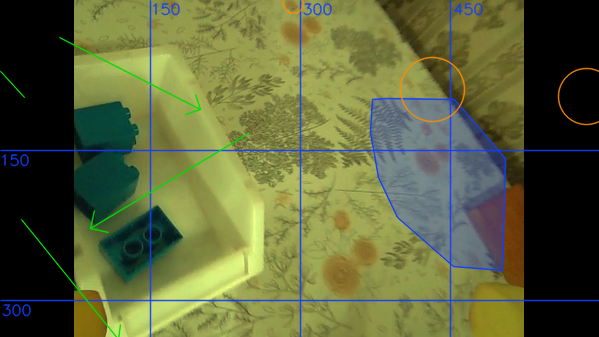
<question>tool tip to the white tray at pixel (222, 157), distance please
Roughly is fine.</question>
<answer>Close to 7in.</answer>
